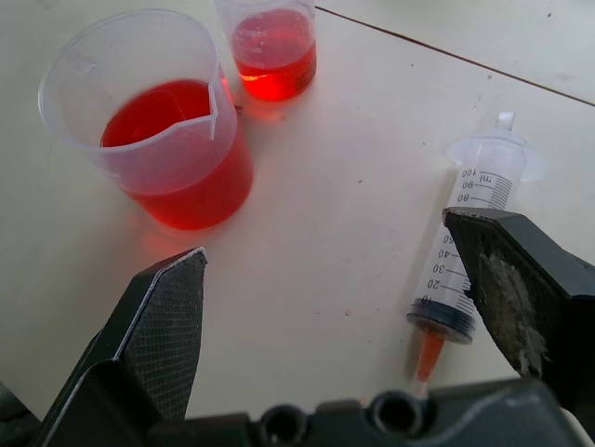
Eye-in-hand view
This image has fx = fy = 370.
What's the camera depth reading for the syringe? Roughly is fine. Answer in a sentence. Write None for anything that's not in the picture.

The depth is 20 centimeters.

